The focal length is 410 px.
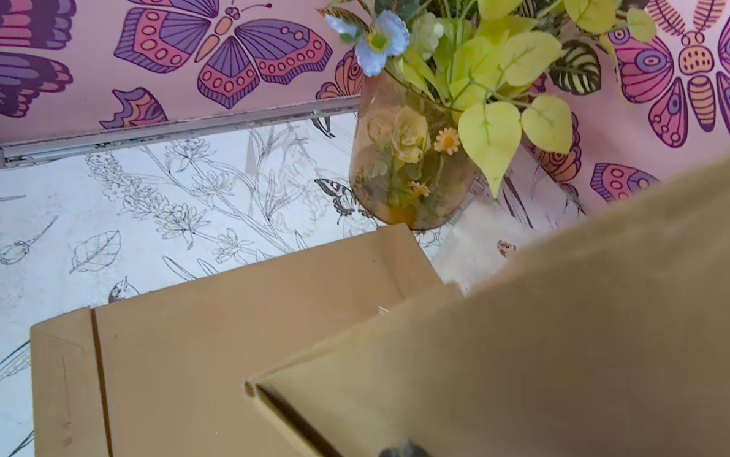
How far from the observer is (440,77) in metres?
0.378

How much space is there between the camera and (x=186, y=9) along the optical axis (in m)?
0.477

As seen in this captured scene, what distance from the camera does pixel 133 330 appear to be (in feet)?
1.150

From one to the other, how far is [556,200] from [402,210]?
256mm

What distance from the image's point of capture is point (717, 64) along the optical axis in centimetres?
42.5

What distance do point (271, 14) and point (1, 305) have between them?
0.386 meters

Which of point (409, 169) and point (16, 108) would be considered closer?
point (409, 169)

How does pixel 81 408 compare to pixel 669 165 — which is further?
pixel 669 165

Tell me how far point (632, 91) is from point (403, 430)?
22.59 inches

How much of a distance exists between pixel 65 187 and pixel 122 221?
65 millimetres

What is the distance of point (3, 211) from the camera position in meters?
0.397

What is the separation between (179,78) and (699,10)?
60.3 cm

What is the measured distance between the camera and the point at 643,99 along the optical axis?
0.496 meters

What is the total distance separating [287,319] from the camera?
37.3 cm

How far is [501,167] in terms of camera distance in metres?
0.286

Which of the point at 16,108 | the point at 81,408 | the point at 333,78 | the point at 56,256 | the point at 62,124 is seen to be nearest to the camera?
the point at 81,408

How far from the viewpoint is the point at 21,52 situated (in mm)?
439

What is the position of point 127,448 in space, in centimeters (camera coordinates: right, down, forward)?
(-16.4, 14.4, 30.2)

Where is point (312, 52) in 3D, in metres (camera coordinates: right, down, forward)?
(-0.070, -0.226, 0.587)

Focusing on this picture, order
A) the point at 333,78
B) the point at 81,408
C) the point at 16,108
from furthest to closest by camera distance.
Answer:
1. the point at 333,78
2. the point at 16,108
3. the point at 81,408

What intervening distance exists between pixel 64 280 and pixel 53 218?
0.066 metres

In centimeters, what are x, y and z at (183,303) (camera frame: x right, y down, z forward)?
(-15.5, 6.1, 37.1)

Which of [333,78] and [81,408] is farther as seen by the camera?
[333,78]
